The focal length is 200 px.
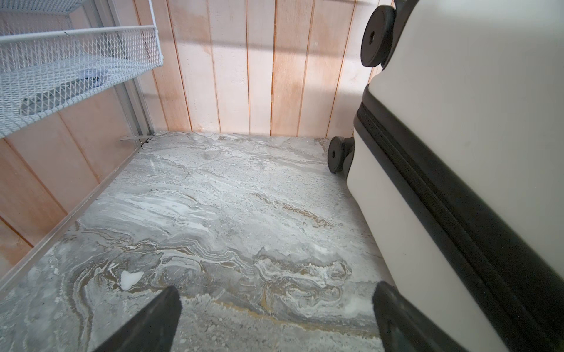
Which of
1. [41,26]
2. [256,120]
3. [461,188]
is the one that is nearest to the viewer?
[461,188]

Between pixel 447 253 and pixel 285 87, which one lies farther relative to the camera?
pixel 285 87

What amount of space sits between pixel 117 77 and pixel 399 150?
31.2 centimetres

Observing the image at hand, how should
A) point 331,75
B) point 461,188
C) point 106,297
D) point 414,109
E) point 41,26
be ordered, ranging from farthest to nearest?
point 331,75 → point 41,26 → point 106,297 → point 414,109 → point 461,188

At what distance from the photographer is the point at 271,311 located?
182 mm

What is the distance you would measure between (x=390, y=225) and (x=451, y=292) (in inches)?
2.62

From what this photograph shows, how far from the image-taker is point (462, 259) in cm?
11.2

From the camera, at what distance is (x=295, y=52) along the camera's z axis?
386mm

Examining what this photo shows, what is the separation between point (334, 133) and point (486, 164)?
0.388 meters

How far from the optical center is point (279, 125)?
0.465 metres

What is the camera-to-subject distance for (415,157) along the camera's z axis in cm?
14.9

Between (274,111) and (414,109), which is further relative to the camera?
(274,111)

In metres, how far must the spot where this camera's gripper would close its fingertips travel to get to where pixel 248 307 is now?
0.109

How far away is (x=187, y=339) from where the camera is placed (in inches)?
6.43

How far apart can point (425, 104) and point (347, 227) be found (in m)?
0.159

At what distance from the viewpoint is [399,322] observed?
74mm

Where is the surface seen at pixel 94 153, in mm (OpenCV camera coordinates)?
(-305, -45, 331)

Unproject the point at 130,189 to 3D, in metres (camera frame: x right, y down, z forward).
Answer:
(-0.214, 0.010, 0.289)

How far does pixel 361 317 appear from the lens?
18.3 centimetres

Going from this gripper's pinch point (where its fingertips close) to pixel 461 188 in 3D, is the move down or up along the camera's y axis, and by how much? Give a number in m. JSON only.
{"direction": "up", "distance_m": 0.047}

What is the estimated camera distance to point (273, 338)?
6.58 inches

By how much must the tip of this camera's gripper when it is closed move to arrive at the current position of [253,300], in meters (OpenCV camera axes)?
(-0.021, 0.055, 0.094)

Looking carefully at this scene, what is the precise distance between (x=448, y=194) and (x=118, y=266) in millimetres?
292

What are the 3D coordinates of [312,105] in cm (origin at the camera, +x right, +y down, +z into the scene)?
(8.0, -16.0, 44.3)

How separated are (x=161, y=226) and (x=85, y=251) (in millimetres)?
76

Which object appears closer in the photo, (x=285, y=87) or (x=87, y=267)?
(x=87, y=267)

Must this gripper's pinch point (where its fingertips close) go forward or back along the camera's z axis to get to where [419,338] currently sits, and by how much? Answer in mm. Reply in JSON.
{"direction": "back", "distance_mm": 30}
